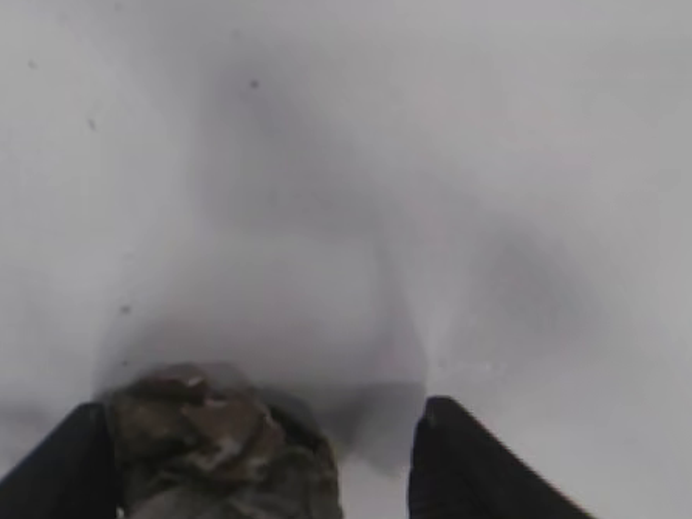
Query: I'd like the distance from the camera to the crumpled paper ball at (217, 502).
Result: ~11 centimetres
